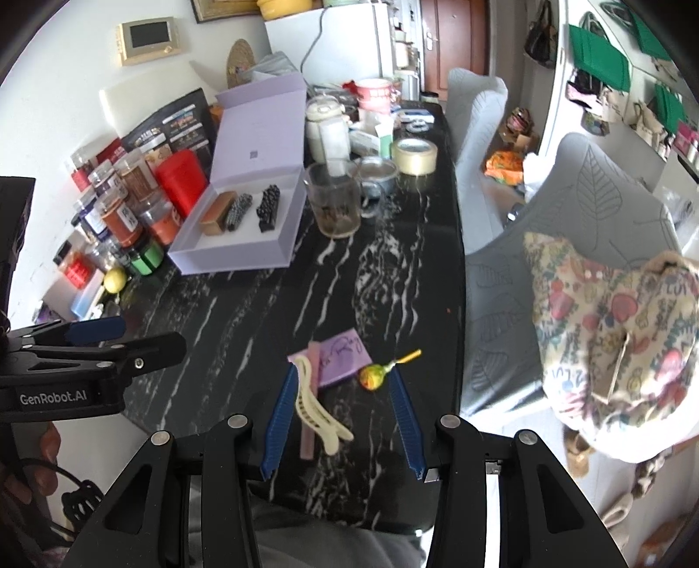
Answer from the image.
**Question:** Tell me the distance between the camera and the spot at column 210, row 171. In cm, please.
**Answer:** 55.7

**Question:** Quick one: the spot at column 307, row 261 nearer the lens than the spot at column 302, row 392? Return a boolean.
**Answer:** False

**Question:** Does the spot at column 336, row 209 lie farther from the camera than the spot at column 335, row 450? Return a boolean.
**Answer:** True

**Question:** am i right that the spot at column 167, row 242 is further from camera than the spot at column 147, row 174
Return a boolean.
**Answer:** True

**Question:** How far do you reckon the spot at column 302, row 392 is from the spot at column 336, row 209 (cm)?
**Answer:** 25.5

